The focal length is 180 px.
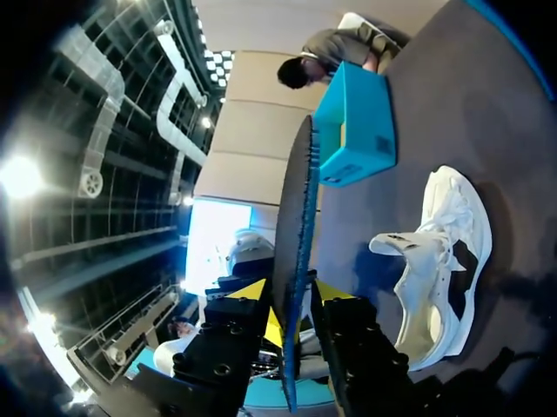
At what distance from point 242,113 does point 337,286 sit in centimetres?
236.7

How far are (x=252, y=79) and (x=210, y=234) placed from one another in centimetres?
208.1

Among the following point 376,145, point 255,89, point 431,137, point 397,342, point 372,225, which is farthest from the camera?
point 255,89

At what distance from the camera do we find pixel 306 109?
2254 millimetres

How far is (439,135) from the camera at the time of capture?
0.230 meters

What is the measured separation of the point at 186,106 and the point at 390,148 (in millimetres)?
6370

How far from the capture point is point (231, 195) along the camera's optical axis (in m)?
1.924

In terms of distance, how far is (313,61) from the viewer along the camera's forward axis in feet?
2.585

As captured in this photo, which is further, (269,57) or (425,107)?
(269,57)

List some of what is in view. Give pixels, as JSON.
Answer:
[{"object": "insole", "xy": [300, 200]}]

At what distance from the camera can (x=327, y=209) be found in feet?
2.749

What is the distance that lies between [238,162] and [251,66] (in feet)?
4.624

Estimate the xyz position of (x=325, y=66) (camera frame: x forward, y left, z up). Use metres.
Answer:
(0.829, -0.206, 0.888)

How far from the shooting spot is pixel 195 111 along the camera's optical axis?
16.660 ft

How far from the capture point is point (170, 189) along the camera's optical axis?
505.1cm

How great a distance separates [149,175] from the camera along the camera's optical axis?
13.136ft

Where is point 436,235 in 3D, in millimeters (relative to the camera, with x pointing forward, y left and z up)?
(159, -165, -25)

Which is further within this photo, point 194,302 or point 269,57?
point 194,302
